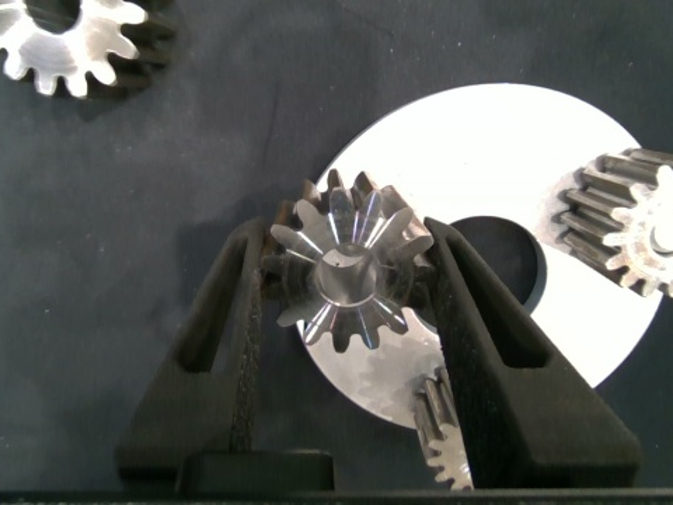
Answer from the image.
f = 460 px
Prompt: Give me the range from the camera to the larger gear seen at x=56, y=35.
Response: 120 mm.

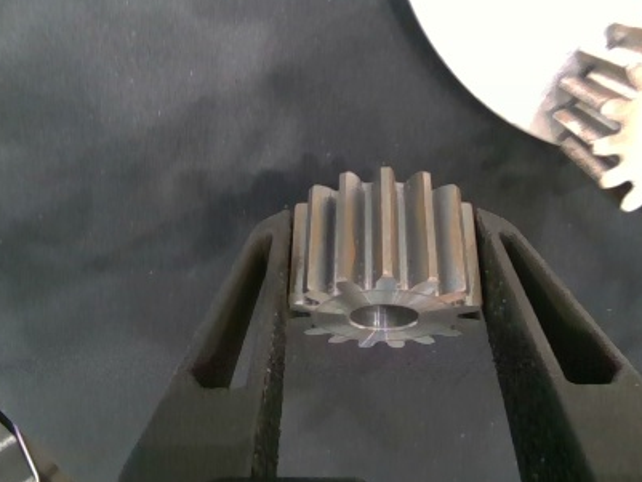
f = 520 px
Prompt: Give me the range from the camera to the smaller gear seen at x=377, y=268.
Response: 99 mm.

